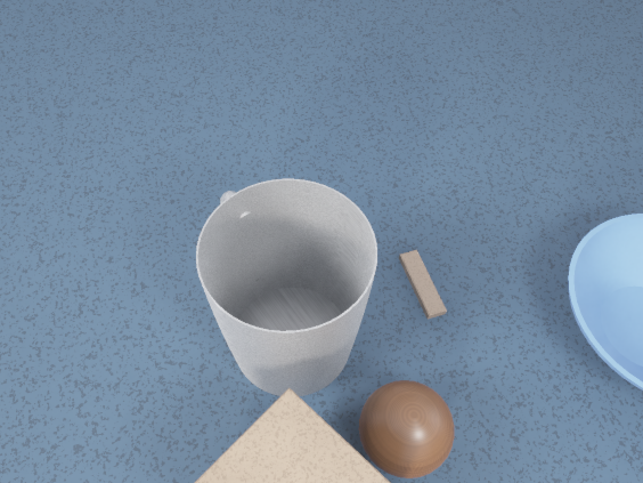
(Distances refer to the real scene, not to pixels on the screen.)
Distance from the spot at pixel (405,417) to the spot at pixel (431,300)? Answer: 115 mm.
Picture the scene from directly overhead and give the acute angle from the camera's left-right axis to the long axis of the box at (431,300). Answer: 72°.
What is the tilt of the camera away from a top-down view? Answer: 33°.
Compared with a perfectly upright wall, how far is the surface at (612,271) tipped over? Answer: 50°.
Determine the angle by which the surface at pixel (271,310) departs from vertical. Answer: 90°.
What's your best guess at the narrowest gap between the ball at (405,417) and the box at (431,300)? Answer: 64 mm.
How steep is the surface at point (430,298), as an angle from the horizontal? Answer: 1°.
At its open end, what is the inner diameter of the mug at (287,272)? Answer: 92 mm.
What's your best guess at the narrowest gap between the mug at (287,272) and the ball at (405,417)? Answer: 27 mm.
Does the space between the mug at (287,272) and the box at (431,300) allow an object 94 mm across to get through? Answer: No.
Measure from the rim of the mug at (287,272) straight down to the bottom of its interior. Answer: 117 mm.
